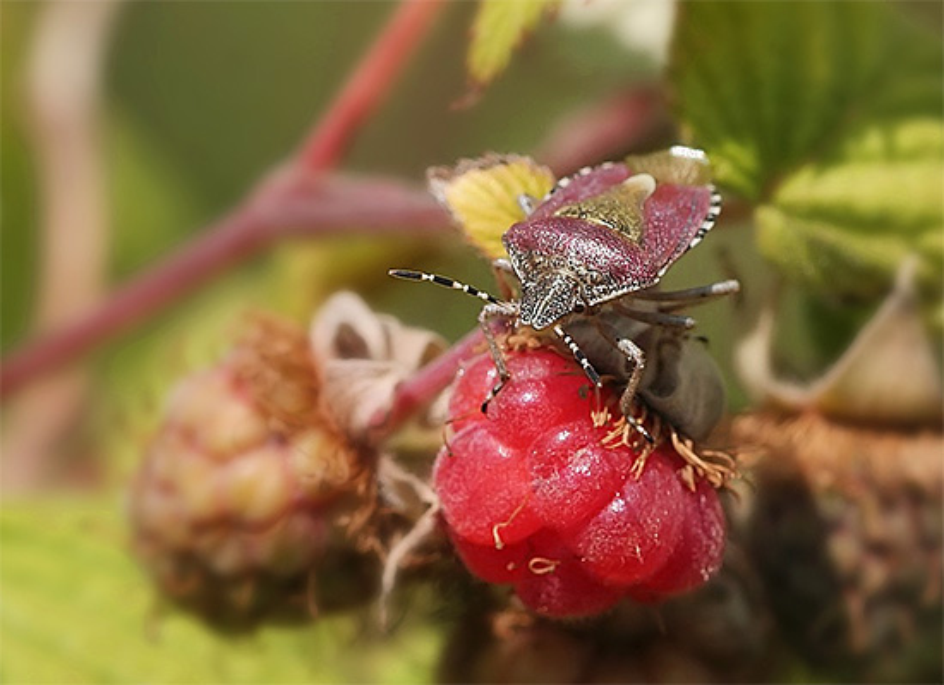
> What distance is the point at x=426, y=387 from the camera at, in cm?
Approx. 10.3 cm
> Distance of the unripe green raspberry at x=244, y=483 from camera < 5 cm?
No
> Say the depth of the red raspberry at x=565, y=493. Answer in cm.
Approx. 9.3 cm
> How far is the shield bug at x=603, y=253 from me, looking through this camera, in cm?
Approx. 9.6 cm
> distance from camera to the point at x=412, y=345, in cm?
Approx. 10.7 cm
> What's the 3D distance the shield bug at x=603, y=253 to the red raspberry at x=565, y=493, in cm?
Approx. 1.0 cm
